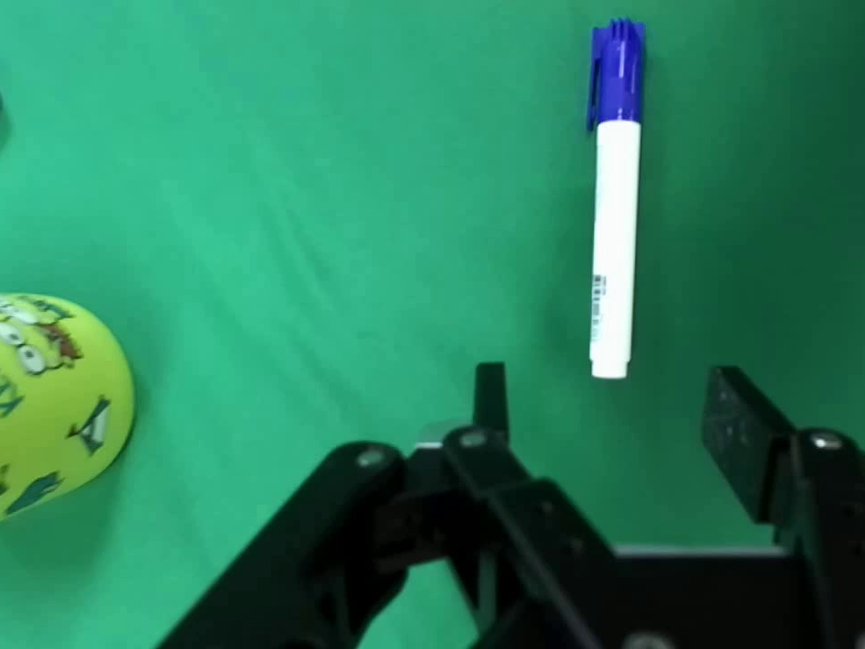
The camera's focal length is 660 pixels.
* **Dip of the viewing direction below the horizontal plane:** 81°
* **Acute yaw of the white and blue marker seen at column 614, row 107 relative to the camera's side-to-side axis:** 88°
